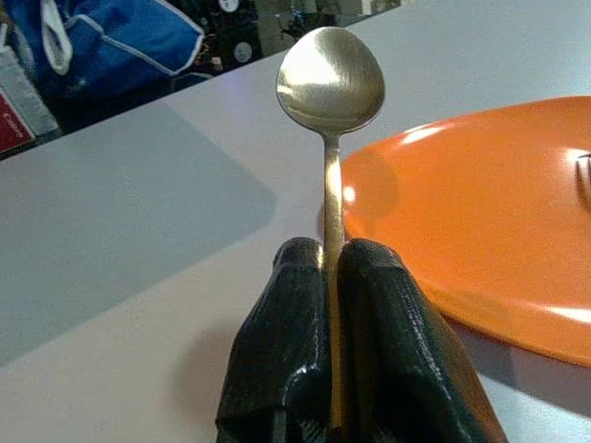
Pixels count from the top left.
the orange plate located at (490, 212) observed depth = 0.212 m
the spot at pixel (38, 355) observed depth = 0.219 m
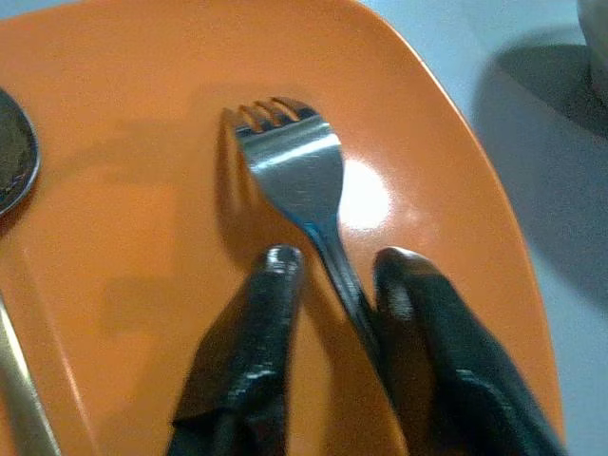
the spot at pixel (421, 262) observed depth = 0.089 m
the spoon located at (14, 161) observed depth = 0.107 m
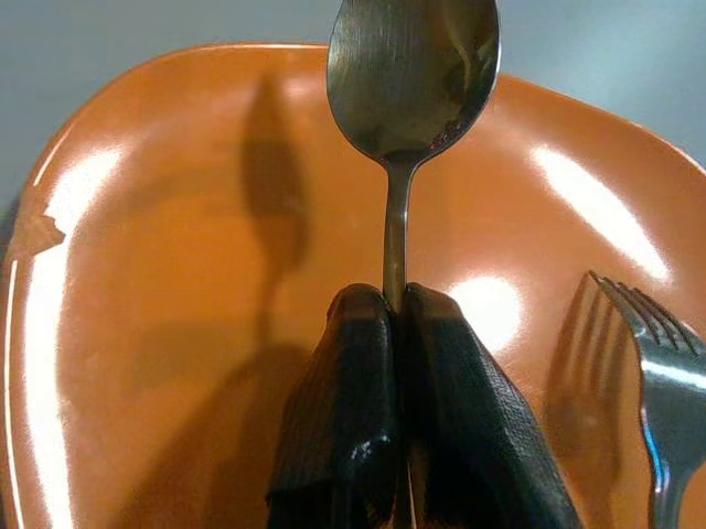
the spot at pixel (170, 256) observed depth = 0.107 m
the spoon located at (412, 66) observed depth = 0.106 m
